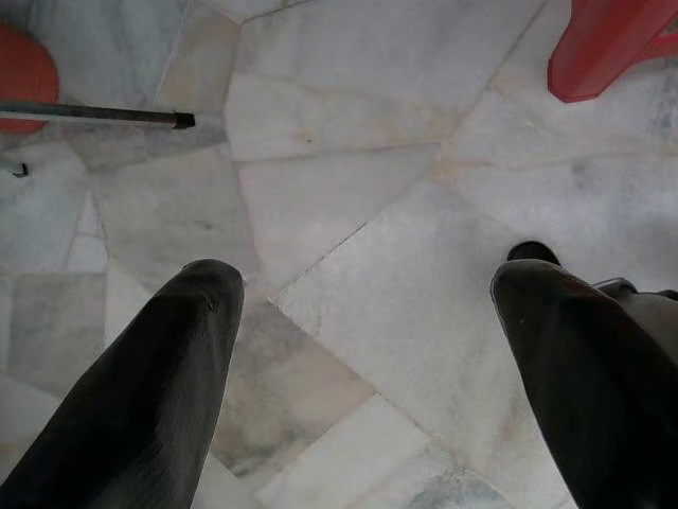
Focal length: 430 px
Operator: What is the depth value of the marble floor at (350, 191)?
1: 47.6 cm
2: 66.8 cm
Robot: 2: 66.8 cm
Operator: Would the spot at pixel (243, 256) be more than 55 cm from the camera in this shot?
1: No
2: Yes
Robot: 2: Yes
Operator: Is the gap between the camera and the spot at pixel (130, 163) smaller than 200 cm?
1: Yes
2: No
Robot: 1: Yes
Operator: How far back from the lens is the spot at pixel (446, 468)?
1: 128.0 cm
2: 32.9 cm
3: 64.9 cm
Robot: 3: 64.9 cm
Operator: Tell me the distance between the camera and the spot at pixel (395, 21).
1: 100.8 cm
2: 63.0 cm
3: 161.1 cm
Robot: 2: 63.0 cm
Operator: If I'm looking through this camera, how far away is the spot at pixel (265, 440)?
1: 73.4 cm
2: 46.4 cm
Robot: 1: 73.4 cm
Operator: Give me the range from the camera to the spot at pixel (444, 122).
1: 62.3 cm
2: 89.6 cm
3: 43.4 cm
4: 30.2 cm
Robot: 1: 62.3 cm
